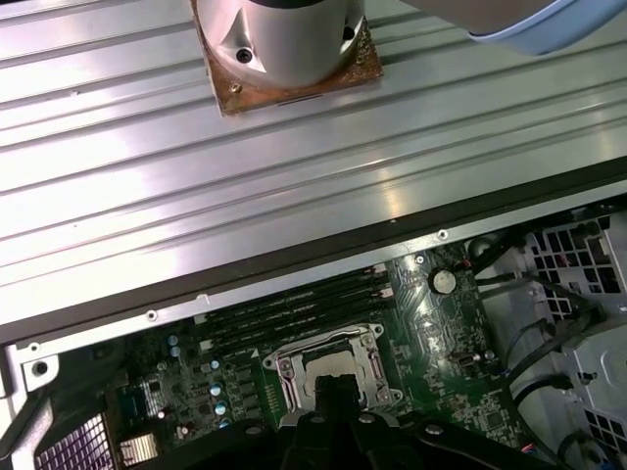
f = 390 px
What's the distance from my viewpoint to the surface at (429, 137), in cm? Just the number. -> 38.0
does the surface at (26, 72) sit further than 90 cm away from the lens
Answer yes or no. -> No.
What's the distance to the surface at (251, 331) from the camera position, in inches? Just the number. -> 12.5
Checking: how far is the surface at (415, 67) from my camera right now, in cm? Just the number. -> 38.5
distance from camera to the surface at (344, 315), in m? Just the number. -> 0.326
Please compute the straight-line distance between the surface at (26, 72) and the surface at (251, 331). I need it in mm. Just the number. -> 316
